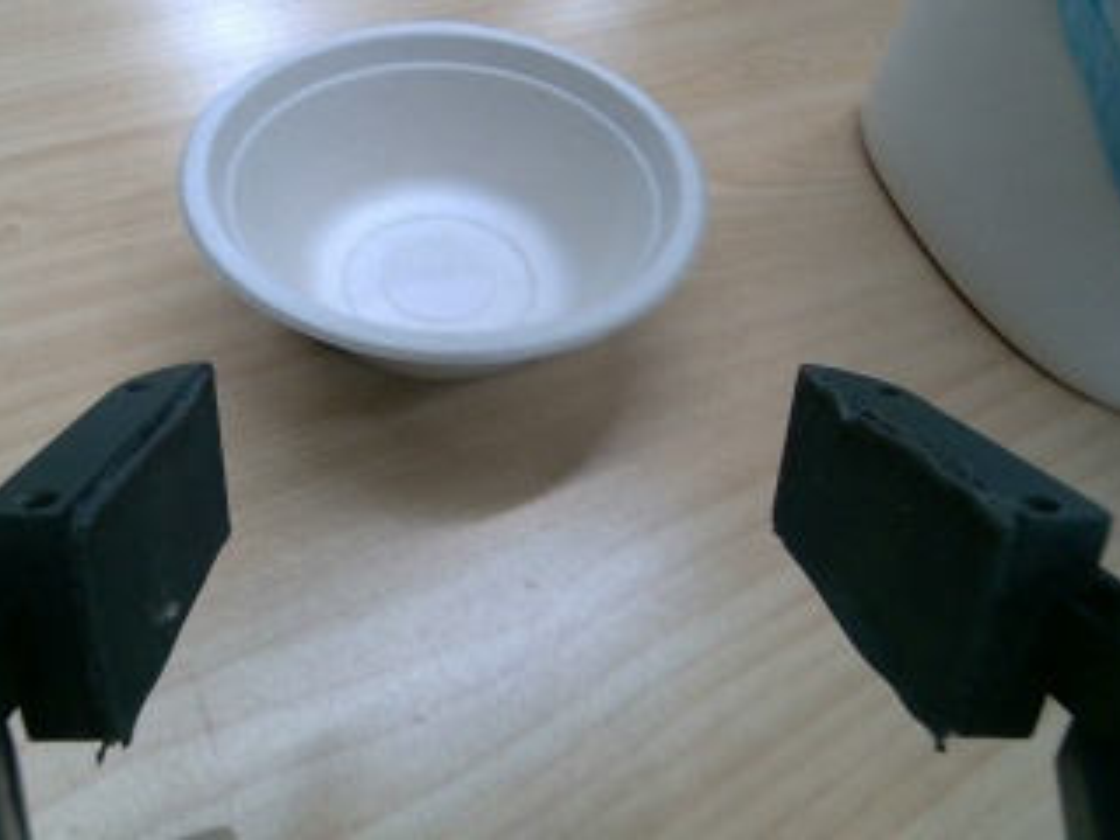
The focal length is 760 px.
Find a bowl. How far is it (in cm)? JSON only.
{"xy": [446, 190], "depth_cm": 25.1}
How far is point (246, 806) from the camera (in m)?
0.15
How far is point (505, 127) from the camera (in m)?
0.24
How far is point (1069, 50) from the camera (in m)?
0.19
